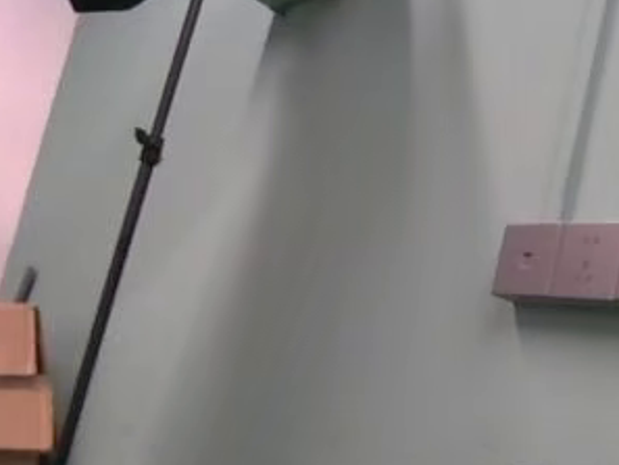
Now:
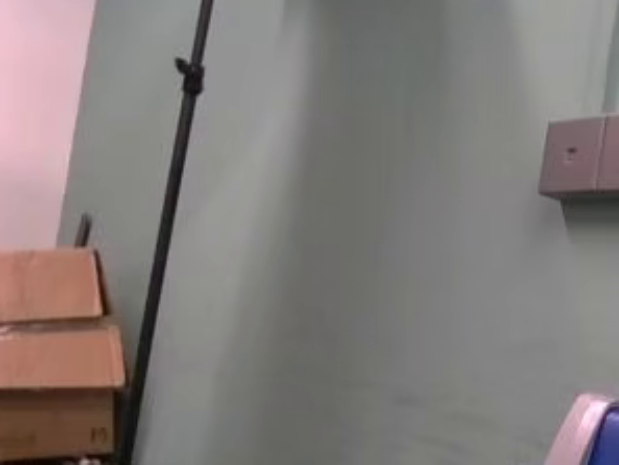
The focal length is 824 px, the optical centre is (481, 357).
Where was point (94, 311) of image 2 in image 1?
[27, 370]
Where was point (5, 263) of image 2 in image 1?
out of view
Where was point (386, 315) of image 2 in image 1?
[329, 402]
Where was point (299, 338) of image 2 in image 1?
[237, 417]
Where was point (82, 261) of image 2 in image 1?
[20, 317]
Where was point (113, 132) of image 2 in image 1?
[68, 188]
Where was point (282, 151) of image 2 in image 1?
[238, 225]
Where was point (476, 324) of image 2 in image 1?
[420, 419]
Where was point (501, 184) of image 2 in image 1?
[455, 281]
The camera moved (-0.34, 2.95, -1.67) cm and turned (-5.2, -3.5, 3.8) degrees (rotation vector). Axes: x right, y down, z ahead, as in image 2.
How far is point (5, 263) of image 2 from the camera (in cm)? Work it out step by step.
Same point in image 1: out of view, so can't triangulate
Estimated depth ≈ 166.4 cm
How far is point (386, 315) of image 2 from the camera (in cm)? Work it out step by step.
Same point in image 1: (329, 402)
Lens distortion: small
Without the rotation = (329, 402) rotated by (5.2, 3.5, -3.8) degrees = (381, 335)
Shift in y = 335 − 315 = 20 px
Pixels from centre = 335 − 357 = -22 px
Depth = (focal length × move down − pixels from centre × move ahead) ÷ shift = (824 × 2.95 − (-22) × (-1.67)) ÷ 20 = (2430.8 − 36.74) ÷ 20 = 2394.06 ÷ 20 = 119.7 cm
